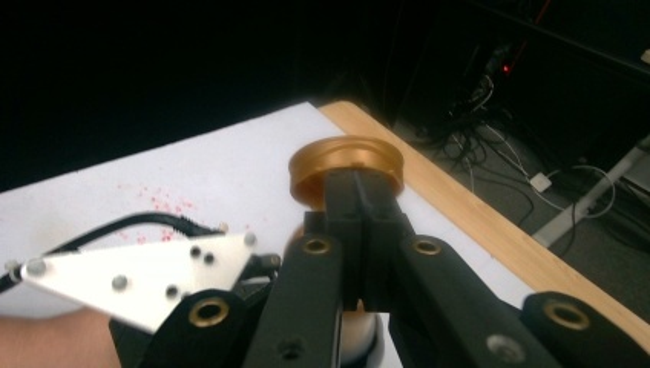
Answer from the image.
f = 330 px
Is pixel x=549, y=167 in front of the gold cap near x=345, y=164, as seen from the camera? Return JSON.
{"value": false}
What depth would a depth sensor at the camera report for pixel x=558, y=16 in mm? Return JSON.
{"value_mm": 1592}
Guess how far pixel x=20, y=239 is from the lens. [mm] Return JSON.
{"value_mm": 350}
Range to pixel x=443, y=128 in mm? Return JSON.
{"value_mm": 1710}
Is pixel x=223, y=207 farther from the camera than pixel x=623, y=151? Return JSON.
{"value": false}
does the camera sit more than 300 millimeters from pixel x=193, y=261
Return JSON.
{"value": false}
